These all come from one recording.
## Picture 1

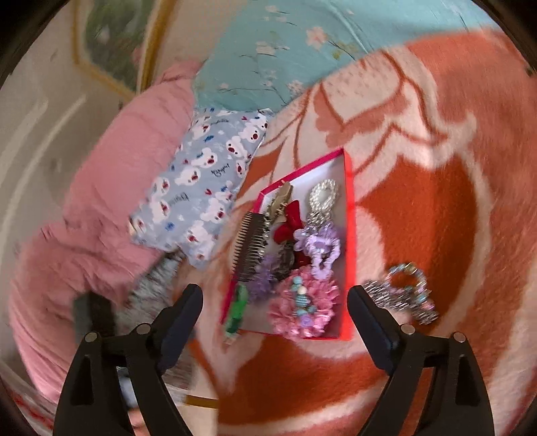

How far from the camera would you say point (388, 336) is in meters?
0.066 m
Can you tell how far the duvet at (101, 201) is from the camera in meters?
0.478 m
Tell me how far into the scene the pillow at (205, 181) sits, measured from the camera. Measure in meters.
0.540 m
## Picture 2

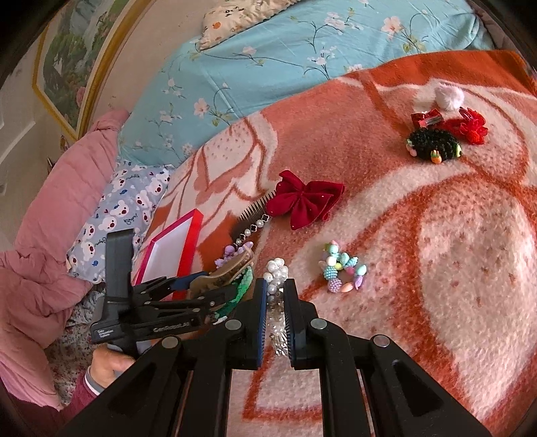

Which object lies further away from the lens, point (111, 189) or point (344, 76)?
point (111, 189)
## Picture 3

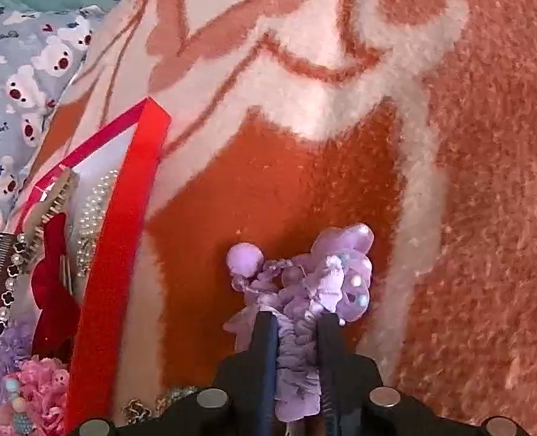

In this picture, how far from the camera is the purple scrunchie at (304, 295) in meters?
0.134 m
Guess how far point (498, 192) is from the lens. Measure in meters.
0.116 m
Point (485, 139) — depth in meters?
0.132 m
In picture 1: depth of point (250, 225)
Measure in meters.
0.354 m
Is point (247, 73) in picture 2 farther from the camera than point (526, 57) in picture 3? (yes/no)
yes
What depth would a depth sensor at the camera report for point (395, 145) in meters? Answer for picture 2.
0.220 m
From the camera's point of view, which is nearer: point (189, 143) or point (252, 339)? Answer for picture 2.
point (252, 339)
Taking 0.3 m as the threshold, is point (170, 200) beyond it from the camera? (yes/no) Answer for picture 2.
yes
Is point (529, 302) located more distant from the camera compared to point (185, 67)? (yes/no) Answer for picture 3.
no
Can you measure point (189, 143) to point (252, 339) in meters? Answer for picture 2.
0.716 m
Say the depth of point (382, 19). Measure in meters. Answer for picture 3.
0.217 m
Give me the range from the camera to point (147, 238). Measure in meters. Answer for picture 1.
0.541 m
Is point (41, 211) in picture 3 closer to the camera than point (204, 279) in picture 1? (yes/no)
yes
